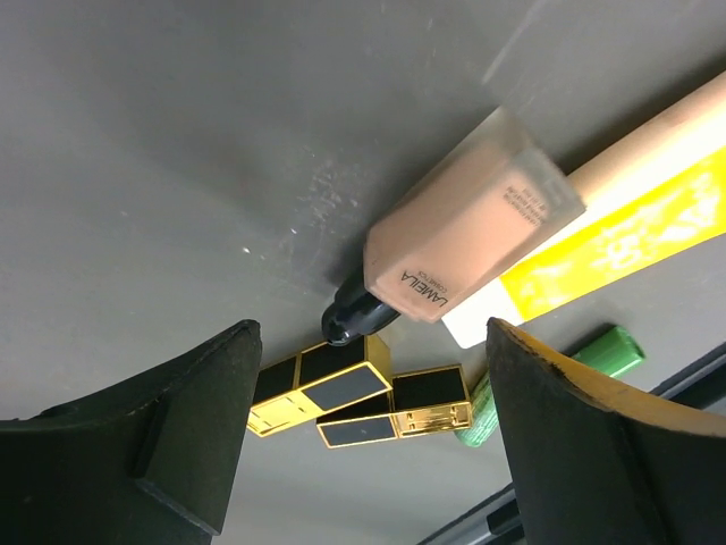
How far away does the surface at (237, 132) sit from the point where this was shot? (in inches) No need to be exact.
6 inches
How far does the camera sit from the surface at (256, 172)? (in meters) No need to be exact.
0.15 meters
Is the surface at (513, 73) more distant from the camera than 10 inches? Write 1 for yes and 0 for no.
0
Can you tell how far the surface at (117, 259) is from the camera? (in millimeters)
176 millimeters
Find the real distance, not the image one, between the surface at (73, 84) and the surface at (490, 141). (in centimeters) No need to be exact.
13 centimeters
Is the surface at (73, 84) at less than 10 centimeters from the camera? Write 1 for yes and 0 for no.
0
